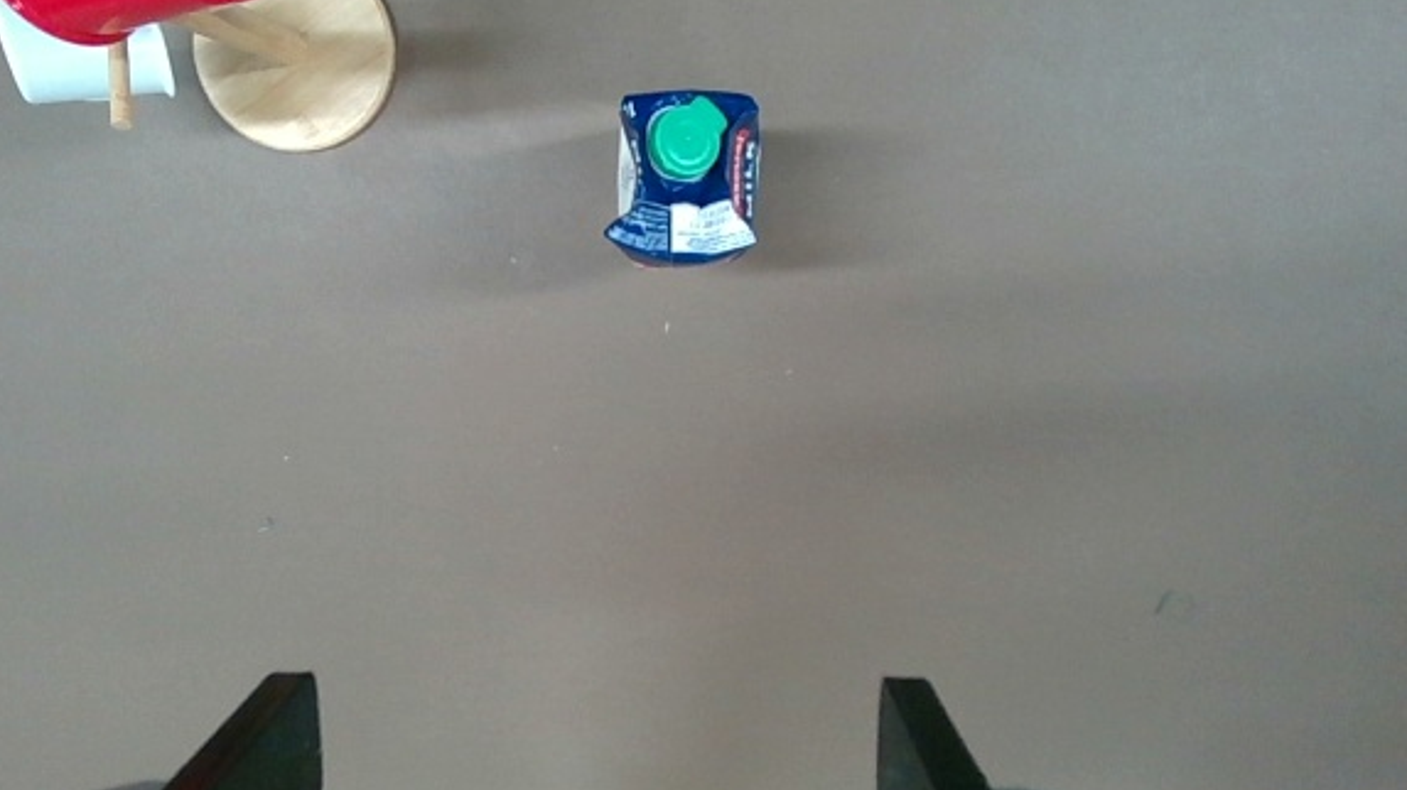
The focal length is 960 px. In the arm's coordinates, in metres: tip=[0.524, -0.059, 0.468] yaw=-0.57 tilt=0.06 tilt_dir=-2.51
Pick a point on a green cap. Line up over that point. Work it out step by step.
Green cap: at (686, 131)
Where the gripper would land: (658, 367)
Offset right in the picture ≈ 0.020 m
Offset up in the picture ≈ 0.133 m
Picture right, in the arm's axes = (cos(yaw), sin(yaw)) = (cos(-0.57), sin(-0.57)) = (0.842, -0.540)
Picture up, in the arm's axes = (-sin(yaw), cos(yaw)) = (0.540, 0.842)
Move = offset right · picture right + offset up · picture up = 0.020 · (0.842, -0.540) + 0.133 · (0.540, 0.842) = (0.089, 0.101) m
New position = tip + move = (0.524, -0.059) + (0.089, 0.101) = (0.613, 0.042) m
Distance to move = √(0.089² + 0.101²) = 0.135 m
Lined up to begin with (within 0.02 m)? 0.135 ≥ 0.02, so no
